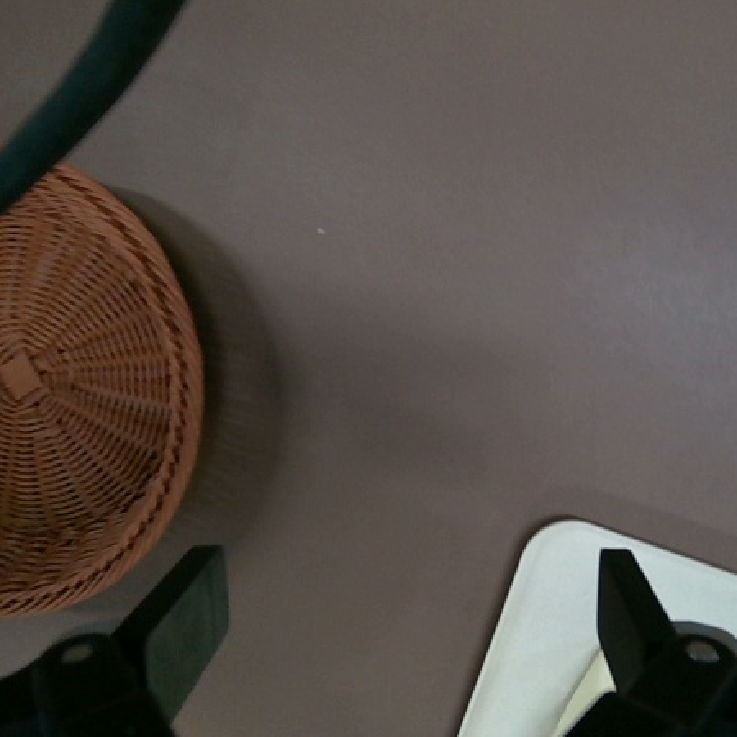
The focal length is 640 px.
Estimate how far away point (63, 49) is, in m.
0.419
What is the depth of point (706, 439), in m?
0.393
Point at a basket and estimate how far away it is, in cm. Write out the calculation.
Pixel: (53, 426)
Edges: (70, 167), (70, 603)
Size in the image = 603 - 167 = 436 px
Physical size ≈ 26.3 cm
Distance = focal length · physical size / size in the image = 640 · 26.3 / 436 = 38.6 cm
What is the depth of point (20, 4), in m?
0.419
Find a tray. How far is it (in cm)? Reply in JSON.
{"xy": [546, 637], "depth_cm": 41.1}
